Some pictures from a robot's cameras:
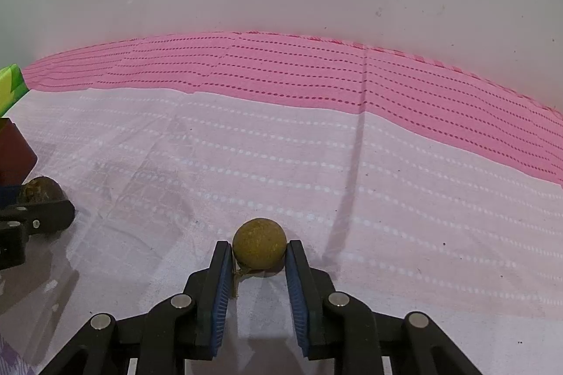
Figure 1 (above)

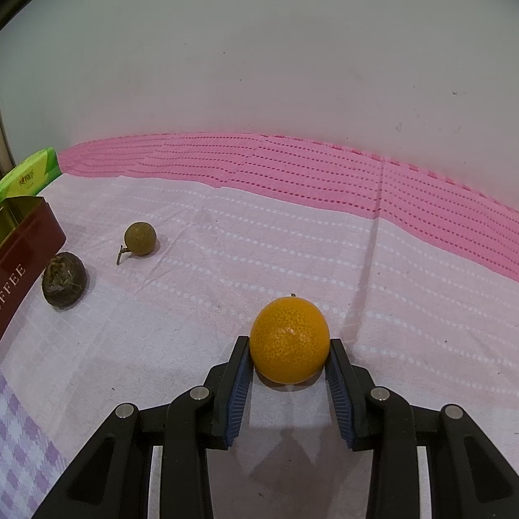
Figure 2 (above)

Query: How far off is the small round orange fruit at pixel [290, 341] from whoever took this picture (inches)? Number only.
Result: 4
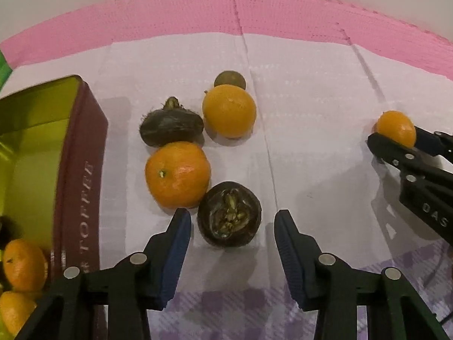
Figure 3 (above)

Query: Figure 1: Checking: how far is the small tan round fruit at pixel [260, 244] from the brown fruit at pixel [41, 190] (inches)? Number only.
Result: 6
